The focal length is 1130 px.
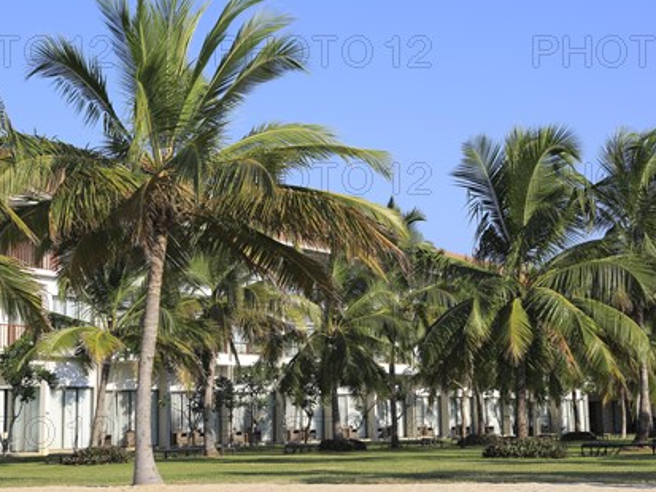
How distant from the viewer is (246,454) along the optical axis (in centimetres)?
3681

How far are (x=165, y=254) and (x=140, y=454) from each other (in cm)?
371

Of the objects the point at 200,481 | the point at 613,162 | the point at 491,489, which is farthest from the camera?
the point at 613,162

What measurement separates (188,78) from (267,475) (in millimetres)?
7873

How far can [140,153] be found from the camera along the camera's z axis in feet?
61.3

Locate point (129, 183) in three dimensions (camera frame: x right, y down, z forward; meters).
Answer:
(-3.22, -1.02, 18.37)

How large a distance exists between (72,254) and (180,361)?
13.0 m

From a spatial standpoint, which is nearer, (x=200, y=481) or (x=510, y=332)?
(x=200, y=481)

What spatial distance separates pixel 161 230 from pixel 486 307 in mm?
8663

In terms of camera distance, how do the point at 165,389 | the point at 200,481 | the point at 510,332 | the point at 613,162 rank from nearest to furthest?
1. the point at 200,481
2. the point at 510,332
3. the point at 613,162
4. the point at 165,389

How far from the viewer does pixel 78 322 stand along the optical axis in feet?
105

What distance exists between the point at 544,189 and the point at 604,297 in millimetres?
2970

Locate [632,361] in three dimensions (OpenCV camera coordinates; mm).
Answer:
(7506, 2837, 27523)

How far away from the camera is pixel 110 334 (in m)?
29.8

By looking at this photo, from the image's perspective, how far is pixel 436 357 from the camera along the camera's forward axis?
26.1 meters

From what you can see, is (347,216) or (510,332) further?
(510,332)

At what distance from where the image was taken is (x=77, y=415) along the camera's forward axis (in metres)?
43.7

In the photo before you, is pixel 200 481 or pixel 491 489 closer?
pixel 491 489

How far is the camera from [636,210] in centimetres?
2975

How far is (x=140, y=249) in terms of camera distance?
20727 millimetres

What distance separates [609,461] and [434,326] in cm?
485

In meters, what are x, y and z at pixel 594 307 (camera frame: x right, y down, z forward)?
(5.95, 1.37, 24.95)

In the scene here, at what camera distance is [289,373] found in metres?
39.1
